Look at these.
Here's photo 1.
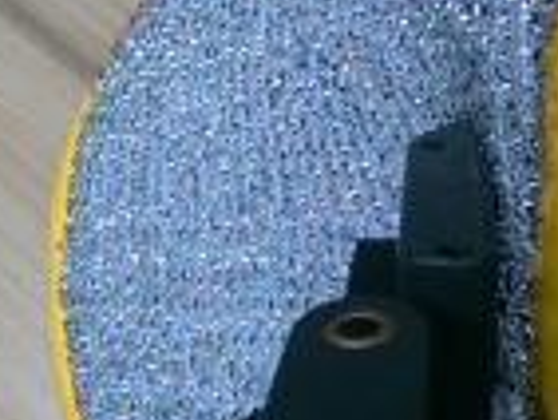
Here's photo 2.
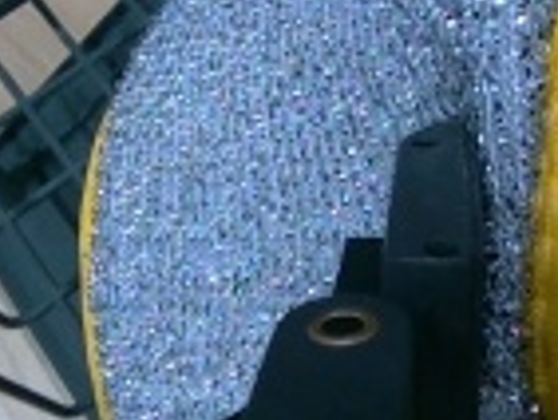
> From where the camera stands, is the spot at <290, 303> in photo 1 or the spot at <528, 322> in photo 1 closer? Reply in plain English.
The spot at <528, 322> in photo 1 is the nearer one.
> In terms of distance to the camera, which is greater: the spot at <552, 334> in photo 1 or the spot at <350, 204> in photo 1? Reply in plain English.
The more distant is the spot at <350, 204> in photo 1.
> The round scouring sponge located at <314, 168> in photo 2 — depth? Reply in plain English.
I'd say 4.5 in.
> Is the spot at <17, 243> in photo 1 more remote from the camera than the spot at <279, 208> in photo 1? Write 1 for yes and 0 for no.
1
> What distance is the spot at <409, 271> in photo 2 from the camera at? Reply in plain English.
2.9 in, roughly.
